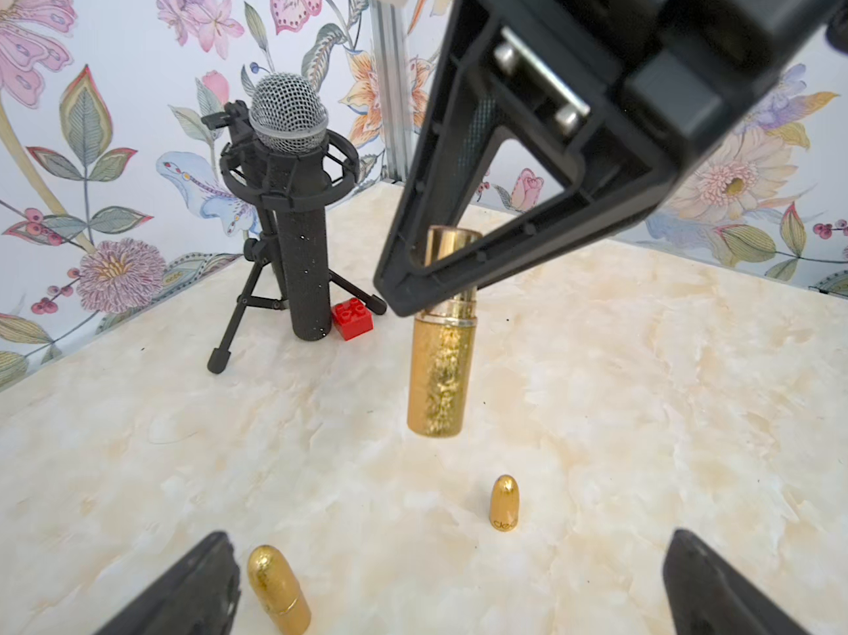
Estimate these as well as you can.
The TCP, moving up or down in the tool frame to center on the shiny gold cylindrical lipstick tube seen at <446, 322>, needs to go 3 centimetres up.
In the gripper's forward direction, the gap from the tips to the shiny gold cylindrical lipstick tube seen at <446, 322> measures 4 centimetres.
